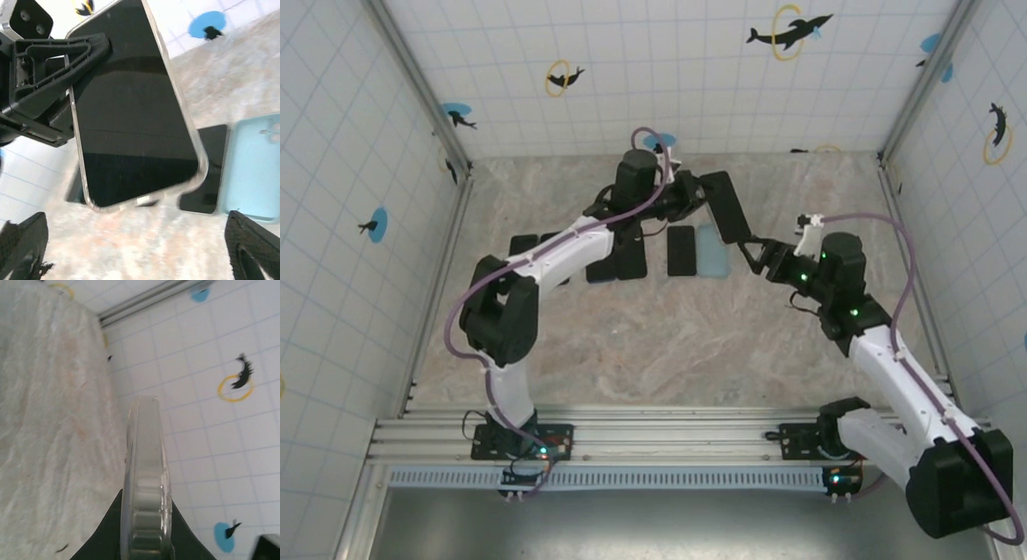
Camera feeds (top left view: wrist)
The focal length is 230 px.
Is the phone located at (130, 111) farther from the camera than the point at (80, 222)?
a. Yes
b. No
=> b. No
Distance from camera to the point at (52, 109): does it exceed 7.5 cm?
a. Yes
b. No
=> a. Yes
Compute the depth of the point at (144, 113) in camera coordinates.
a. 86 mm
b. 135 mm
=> b. 135 mm
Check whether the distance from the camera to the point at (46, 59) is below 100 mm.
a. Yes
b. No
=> b. No
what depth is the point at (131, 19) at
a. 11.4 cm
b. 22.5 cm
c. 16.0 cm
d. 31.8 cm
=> c. 16.0 cm
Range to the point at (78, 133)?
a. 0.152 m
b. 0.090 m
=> a. 0.152 m
